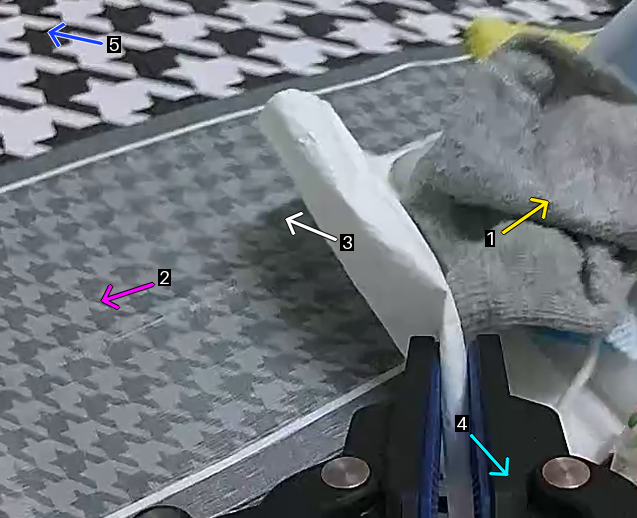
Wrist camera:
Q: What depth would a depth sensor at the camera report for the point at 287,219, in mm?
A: Approx. 179 mm.
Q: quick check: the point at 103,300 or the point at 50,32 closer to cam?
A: The point at 103,300.
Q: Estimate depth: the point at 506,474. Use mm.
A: Approx. 81 mm.
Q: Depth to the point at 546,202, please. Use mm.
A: Approx. 141 mm.
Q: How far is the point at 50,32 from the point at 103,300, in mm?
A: Approx. 134 mm.
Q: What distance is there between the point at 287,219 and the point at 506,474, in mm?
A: Approx. 113 mm.
